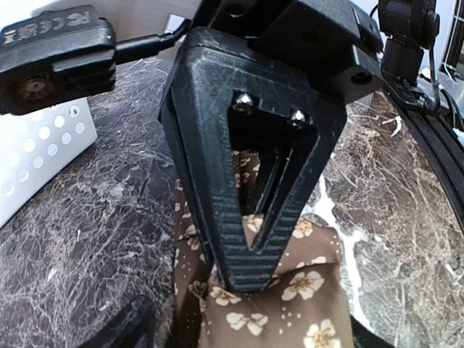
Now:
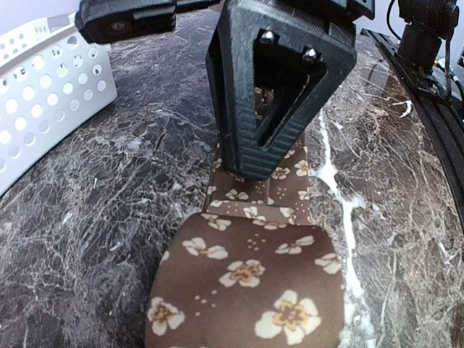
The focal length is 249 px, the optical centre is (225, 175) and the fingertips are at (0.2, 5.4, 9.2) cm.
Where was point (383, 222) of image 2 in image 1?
[387, 253]
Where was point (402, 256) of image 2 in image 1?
[410, 286]
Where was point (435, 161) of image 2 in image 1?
[432, 177]
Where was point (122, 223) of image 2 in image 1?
[109, 280]
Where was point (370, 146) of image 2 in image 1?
[365, 171]
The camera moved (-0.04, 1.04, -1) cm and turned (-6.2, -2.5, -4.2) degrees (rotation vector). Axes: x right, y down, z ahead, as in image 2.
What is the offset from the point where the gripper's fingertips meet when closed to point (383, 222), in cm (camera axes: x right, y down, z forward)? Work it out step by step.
Same point in image 1: (387, 253)
Lens distortion: too large to triangulate
Depth ≈ 12.5 cm
Right of the camera ≈ 9.4 cm
Down from the camera ≈ 2.8 cm
From the fingertips = (right, down, depth) - fingertips = (9.4, 2.8, 12.5) - (0.2, 5.4, 9.2) = (9.2, -2.6, 3.3) cm
Would the fingertips close on that exact spot? no
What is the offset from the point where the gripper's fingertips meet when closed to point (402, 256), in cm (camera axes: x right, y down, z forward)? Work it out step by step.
Same point in image 1: (410, 286)
Lens distortion: too large to triangulate
Depth ≈ 11.0 cm
Right of the camera ≈ 9.9 cm
Down from the camera ≈ 4.5 cm
From the fingertips = (right, down, depth) - fingertips = (9.9, 4.5, 11.0) - (0.2, 5.4, 9.2) = (9.7, -0.9, 1.8) cm
Would the fingertips close on that exact spot? no
